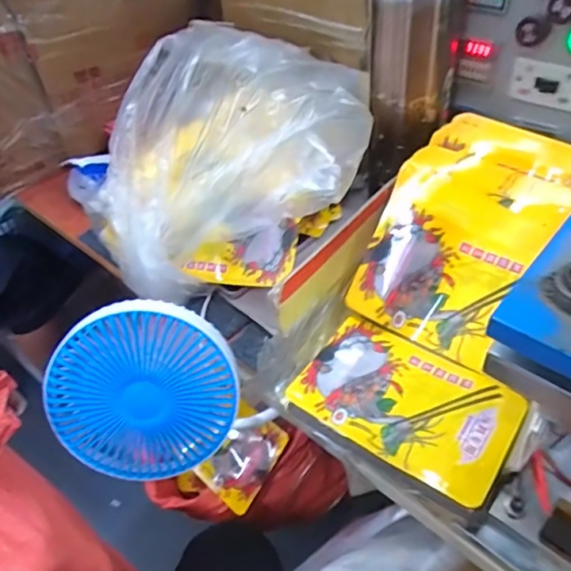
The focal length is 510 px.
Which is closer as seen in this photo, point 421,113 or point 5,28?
point 421,113

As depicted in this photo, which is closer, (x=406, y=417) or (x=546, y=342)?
(x=546, y=342)

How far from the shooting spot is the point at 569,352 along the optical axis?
221 millimetres

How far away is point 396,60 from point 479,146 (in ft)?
0.425

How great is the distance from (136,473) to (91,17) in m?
0.651

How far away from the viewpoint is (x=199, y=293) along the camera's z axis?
0.582 meters

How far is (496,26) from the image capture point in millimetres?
530

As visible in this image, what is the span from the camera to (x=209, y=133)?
0.523m

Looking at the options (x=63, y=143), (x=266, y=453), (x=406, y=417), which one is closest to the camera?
(x=406, y=417)

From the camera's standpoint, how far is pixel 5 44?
0.714 m

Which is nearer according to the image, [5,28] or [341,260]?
[341,260]

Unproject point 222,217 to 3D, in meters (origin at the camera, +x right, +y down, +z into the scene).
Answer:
(-0.065, -0.070, 0.524)

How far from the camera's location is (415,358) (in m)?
0.469

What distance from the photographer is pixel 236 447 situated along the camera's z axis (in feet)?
2.142

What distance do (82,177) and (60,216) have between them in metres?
0.084

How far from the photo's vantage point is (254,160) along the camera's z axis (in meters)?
0.484

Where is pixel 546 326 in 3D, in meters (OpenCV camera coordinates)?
(0.119, 0.019, 0.230)

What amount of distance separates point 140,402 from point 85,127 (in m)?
0.550

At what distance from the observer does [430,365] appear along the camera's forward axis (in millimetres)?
461

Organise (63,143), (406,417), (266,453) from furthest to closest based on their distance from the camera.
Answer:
1. (63,143)
2. (266,453)
3. (406,417)

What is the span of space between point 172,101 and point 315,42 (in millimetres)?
231

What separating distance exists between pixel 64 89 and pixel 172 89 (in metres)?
0.364

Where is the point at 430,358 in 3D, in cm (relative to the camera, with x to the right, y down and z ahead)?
(13.4, 6.7, 46.7)
